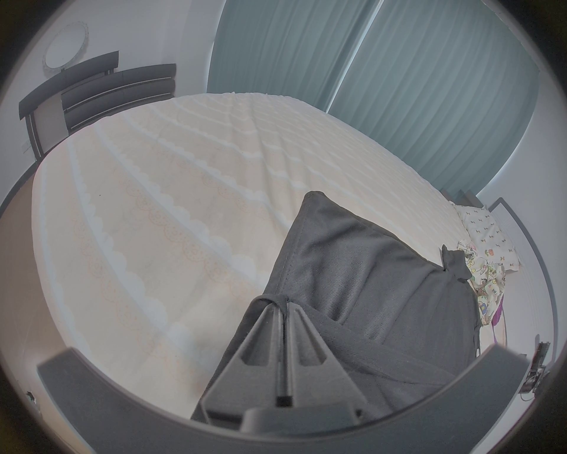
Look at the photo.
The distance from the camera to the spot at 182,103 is 33.1 cm.
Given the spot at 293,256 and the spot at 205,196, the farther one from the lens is the spot at 205,196.
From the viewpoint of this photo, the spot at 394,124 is 99.7 cm away.
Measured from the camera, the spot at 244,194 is 18.3 cm away.
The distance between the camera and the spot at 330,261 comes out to 15.0 cm.
